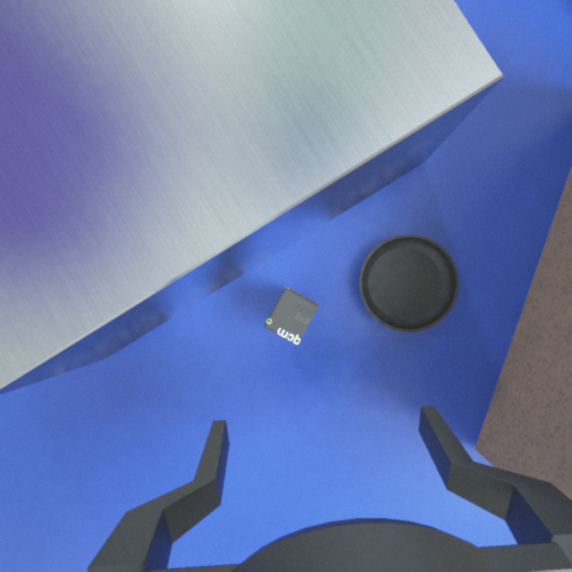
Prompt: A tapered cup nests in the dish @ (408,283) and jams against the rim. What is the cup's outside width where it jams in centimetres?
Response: 5

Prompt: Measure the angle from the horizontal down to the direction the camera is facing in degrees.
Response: 87

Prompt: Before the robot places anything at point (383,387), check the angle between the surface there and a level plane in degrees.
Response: 0

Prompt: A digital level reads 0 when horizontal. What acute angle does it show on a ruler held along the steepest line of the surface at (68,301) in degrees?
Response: 0

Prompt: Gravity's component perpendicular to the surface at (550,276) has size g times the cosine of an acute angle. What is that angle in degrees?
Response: 90

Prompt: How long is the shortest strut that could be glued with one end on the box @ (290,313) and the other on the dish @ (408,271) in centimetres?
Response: 2

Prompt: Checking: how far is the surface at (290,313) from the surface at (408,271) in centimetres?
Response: 8

